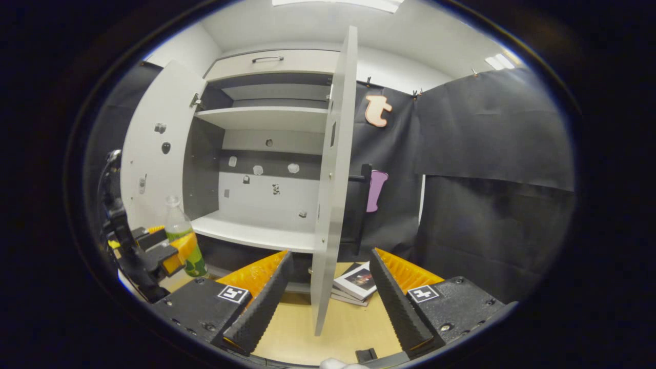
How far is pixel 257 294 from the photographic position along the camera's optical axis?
0.240 ft

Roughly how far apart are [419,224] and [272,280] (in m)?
1.148

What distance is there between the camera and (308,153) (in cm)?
68.9

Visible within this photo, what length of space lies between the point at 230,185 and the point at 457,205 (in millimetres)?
1146

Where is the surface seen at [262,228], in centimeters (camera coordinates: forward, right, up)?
(58.7, -25.9, -17.9)

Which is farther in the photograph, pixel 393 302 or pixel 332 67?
pixel 332 67

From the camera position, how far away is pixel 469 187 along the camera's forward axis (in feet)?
1.996

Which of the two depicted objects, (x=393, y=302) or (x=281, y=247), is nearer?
(x=393, y=302)

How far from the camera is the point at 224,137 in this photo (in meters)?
0.646

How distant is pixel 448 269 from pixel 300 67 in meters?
1.251

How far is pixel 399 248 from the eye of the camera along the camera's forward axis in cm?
104.5

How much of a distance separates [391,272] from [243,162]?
0.749 metres

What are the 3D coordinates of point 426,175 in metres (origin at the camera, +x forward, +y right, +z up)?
(0.943, 0.641, 0.096)

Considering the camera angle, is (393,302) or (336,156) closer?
(393,302)

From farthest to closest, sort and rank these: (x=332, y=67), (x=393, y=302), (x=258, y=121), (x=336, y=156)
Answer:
1. (x=258, y=121)
2. (x=332, y=67)
3. (x=336, y=156)
4. (x=393, y=302)

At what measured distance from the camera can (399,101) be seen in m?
0.950

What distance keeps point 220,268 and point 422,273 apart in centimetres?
79.5

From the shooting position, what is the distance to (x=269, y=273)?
0.102 meters

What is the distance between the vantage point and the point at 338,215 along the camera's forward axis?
0.601ft

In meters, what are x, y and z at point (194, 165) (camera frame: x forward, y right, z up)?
(0.459, -0.507, 0.097)

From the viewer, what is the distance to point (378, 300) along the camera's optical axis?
0.554 metres

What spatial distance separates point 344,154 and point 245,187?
2.130ft

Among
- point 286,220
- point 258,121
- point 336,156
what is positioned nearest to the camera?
point 336,156
